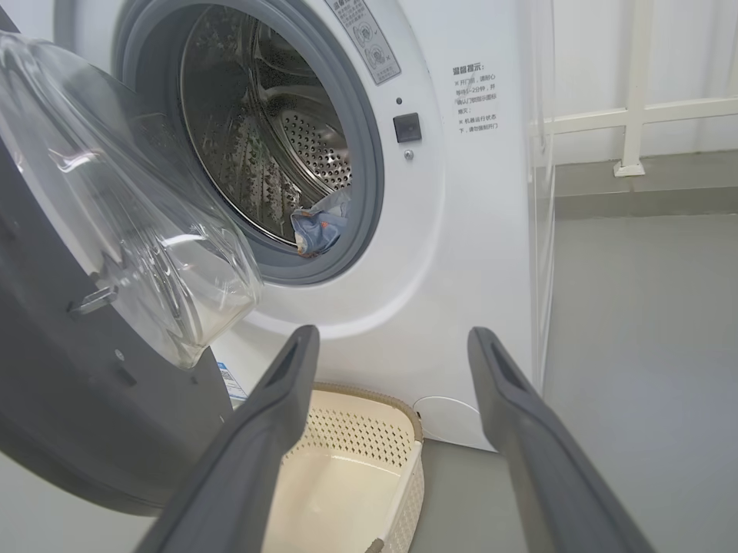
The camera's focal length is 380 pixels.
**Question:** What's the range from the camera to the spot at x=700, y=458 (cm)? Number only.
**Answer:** 45.1

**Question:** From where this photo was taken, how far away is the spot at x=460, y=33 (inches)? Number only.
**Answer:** 10.6

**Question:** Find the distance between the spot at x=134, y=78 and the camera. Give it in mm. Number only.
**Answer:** 440

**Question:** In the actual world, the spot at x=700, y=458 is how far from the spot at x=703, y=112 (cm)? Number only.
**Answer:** 95.9

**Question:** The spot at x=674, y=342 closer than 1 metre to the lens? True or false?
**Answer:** true

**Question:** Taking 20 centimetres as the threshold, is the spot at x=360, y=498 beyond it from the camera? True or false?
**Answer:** true

